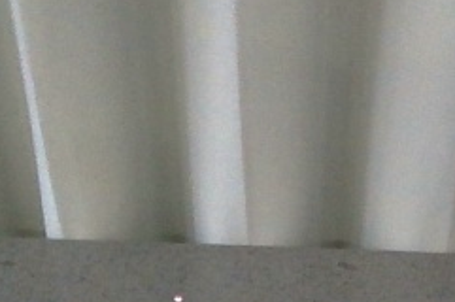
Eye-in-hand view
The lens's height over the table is 35.0 cm.
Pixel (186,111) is 11.4 cm above the table.
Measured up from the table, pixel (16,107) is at 11.3 cm.
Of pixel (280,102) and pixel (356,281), pixel (280,102) is higher.
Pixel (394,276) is 0.0 cm above the table.
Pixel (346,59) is 16.3 cm above the table.
